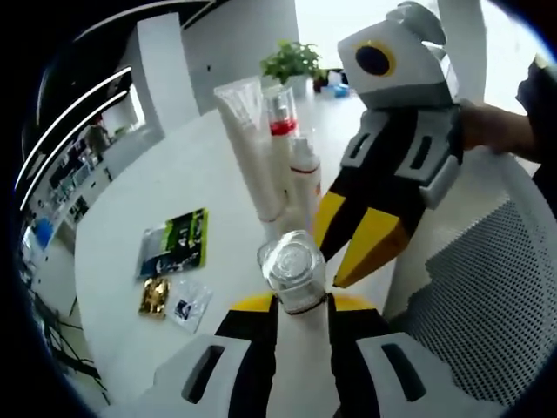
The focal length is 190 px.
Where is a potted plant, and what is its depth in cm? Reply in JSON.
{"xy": [292, 64], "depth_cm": 75.5}
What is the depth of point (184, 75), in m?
1.674
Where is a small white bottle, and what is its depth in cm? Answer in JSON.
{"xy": [305, 161], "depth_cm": 18.5}
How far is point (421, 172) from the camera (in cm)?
7.6
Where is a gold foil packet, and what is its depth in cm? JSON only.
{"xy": [155, 287], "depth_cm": 19.6}
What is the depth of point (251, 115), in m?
0.139
